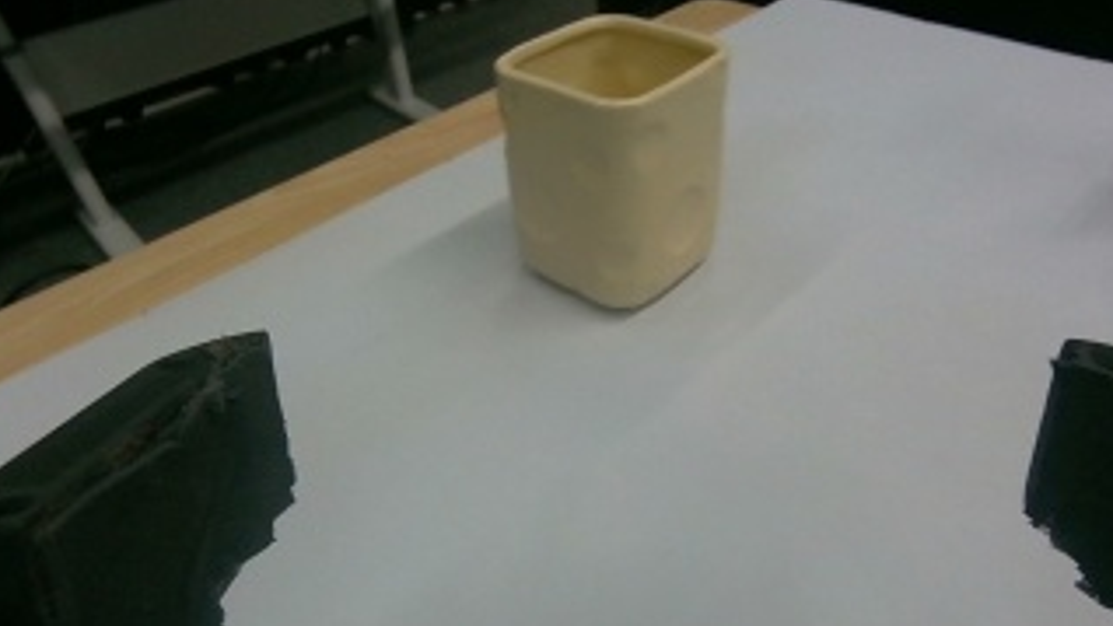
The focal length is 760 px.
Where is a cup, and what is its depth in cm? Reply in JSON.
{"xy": [617, 155], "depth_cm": 30.4}
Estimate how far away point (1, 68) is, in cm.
137.5
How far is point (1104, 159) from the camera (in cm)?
45.3
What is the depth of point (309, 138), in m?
1.802
